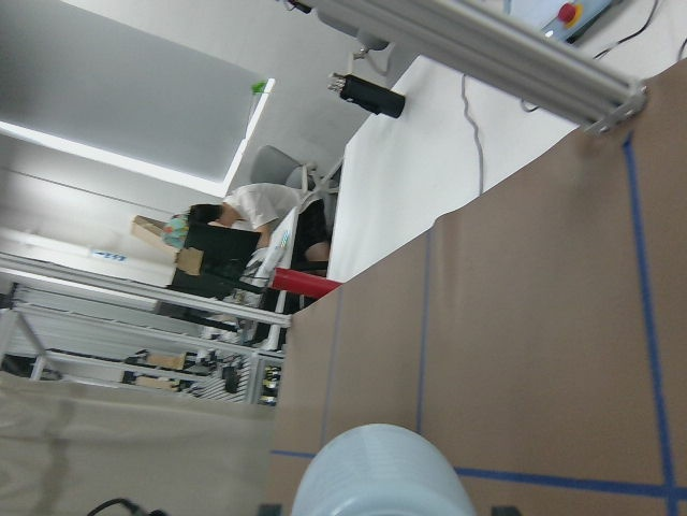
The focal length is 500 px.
| the spot at [461, 498] observed depth | 15.6 centimetres |
| the spot at [229, 458] camera distance | 192.3 centimetres |
| sensor-to-spot at [583, 450] distance | 50.0 centimetres |
| distance camera to the spot at [323, 315] | 132.3 centimetres |
| the spot at [240, 459]-the spot at [523, 227] closer to camera | the spot at [523, 227] |
| spatial distance the spot at [240, 459] to the spot at [229, 458] | 4.6 centimetres |
